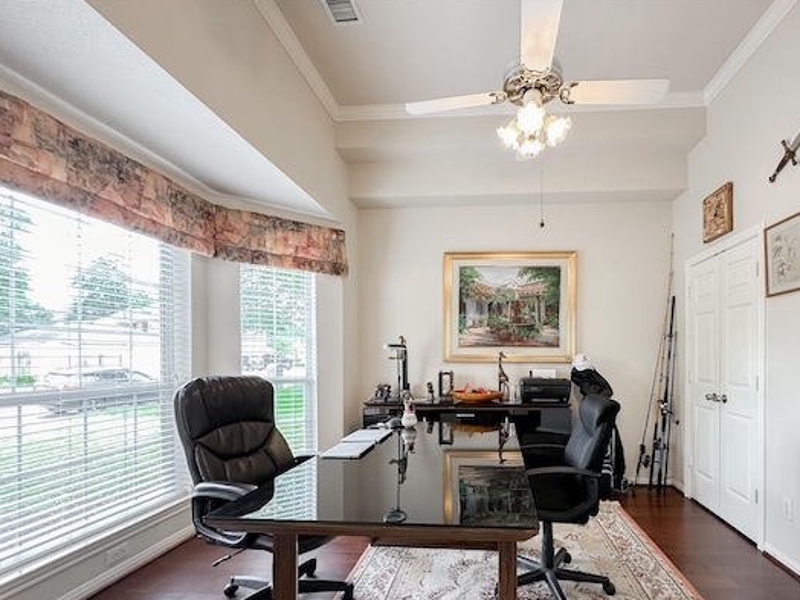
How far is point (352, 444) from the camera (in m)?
2.203
